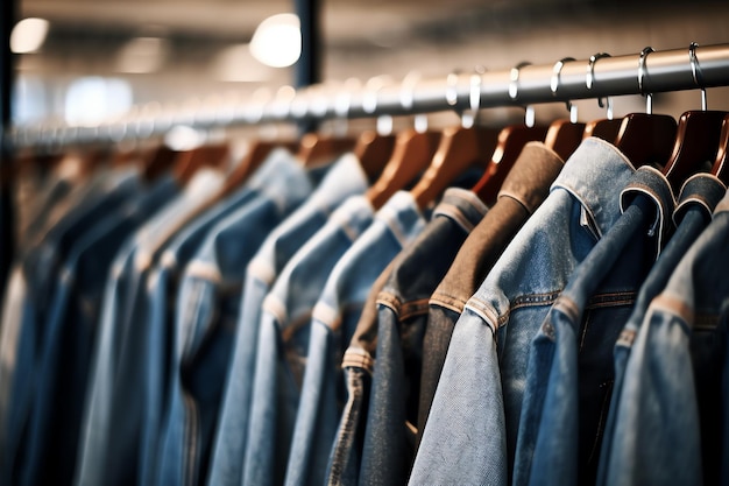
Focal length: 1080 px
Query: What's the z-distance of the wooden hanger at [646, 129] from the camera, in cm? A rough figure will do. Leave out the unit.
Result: 110
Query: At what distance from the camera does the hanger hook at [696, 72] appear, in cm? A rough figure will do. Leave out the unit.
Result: 103
